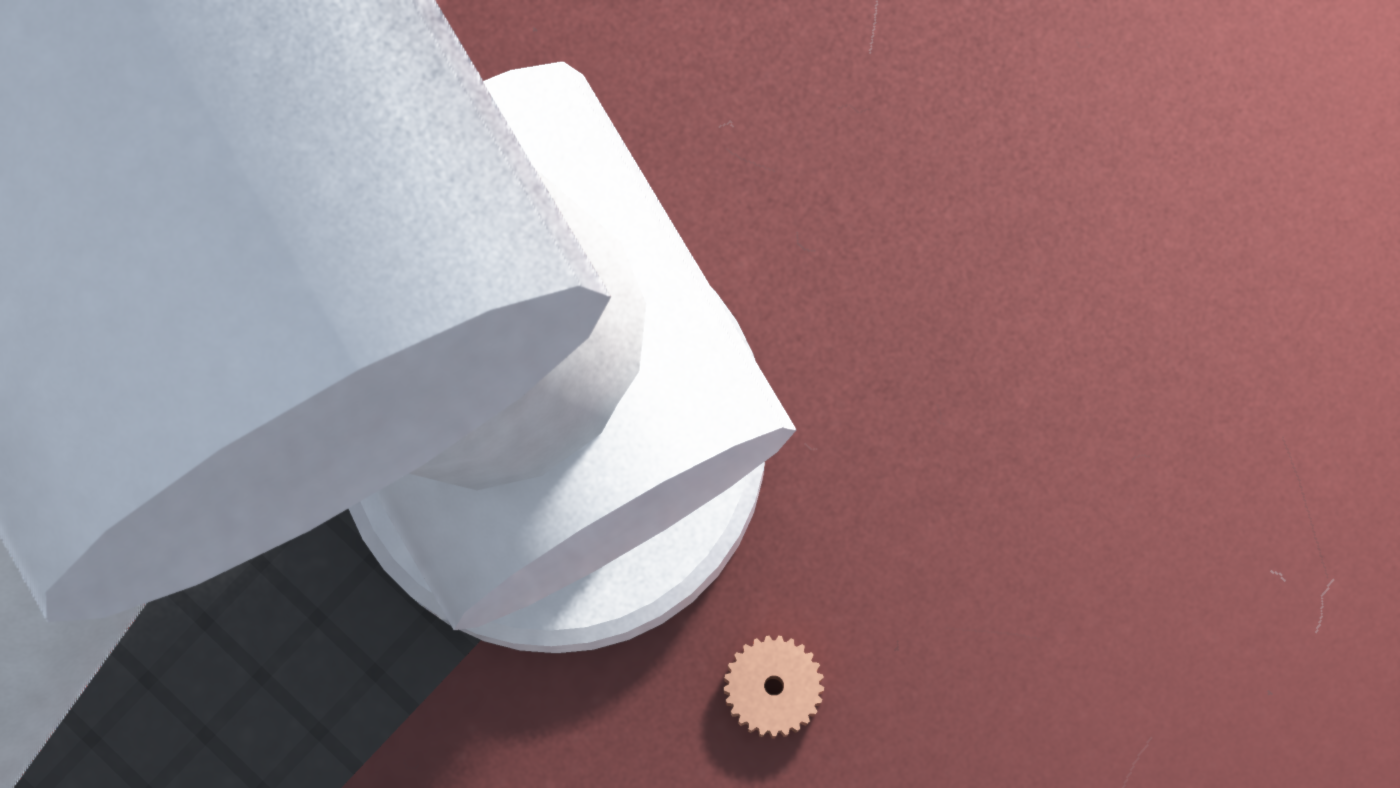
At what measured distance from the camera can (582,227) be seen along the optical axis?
1.981 feet

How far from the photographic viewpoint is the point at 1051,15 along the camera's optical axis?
882 millimetres

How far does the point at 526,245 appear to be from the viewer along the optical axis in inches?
15.96

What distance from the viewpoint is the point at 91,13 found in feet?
1.278

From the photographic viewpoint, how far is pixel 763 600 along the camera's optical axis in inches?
33.68

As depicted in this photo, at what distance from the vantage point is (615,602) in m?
0.820

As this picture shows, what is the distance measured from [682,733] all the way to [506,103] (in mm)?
244

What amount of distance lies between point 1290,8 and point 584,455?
330 millimetres

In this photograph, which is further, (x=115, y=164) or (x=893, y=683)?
(x=893, y=683)

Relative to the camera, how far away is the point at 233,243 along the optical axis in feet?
1.262

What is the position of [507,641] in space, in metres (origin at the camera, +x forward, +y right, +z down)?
(0.823, -0.053, 0.068)

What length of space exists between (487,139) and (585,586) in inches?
16.49

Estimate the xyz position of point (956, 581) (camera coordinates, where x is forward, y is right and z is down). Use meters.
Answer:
(0.856, 0.073, 0.054)

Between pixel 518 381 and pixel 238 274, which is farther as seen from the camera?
pixel 518 381

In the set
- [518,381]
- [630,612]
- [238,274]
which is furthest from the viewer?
[630,612]

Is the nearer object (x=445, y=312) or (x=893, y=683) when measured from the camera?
(x=445, y=312)

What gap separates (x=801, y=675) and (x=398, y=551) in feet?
0.386

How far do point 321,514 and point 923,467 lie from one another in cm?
41.8

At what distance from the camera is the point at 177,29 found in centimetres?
39.0

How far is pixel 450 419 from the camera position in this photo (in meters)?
0.448

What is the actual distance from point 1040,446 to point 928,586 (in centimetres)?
5.2

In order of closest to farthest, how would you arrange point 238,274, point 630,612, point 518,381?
point 238,274, point 518,381, point 630,612

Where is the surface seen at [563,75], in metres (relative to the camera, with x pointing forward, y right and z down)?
(0.689, -0.031, -0.073)
